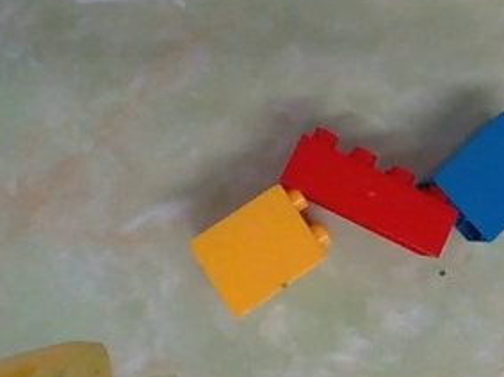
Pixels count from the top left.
Query: If a scanner bar swept this photo starting at its right side, which would it pass over sooner, the blue brick near column 494, row 173 or the long red brick near column 369, row 191?
Result: the blue brick
Query: If a tool sweeps the long red brick near column 369, row 191 leftward in the camera image, does the long red brick near column 369, row 191 get closer to the blue brick near column 494, row 173?
Result: no
